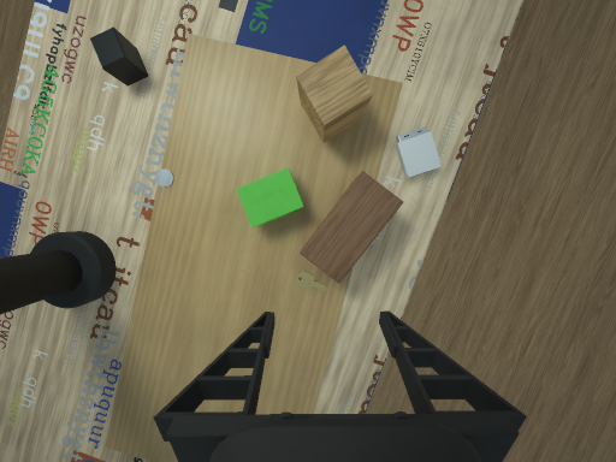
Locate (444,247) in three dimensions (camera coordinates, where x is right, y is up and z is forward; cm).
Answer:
(68.0, -8.1, 113.0)

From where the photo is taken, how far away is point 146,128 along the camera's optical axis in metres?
0.27

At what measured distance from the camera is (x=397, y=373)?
1.18 metres

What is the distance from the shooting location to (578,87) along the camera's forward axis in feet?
3.46

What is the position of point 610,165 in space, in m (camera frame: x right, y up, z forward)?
(1.426, 0.309, 1.069)

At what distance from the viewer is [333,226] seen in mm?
220

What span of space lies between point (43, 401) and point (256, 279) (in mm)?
330

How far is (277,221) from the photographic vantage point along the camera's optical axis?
0.871 ft

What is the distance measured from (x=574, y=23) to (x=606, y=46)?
182 millimetres

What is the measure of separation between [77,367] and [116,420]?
0.276 ft

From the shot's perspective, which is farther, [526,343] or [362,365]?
[526,343]

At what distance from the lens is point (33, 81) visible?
0.27 metres

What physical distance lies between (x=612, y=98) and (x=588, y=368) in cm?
130.6

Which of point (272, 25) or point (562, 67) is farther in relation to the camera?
point (562, 67)

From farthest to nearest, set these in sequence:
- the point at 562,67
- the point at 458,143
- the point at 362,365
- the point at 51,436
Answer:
the point at 562,67
the point at 51,436
the point at 362,365
the point at 458,143

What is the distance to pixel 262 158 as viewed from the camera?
0.26m

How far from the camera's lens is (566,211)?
3.581ft
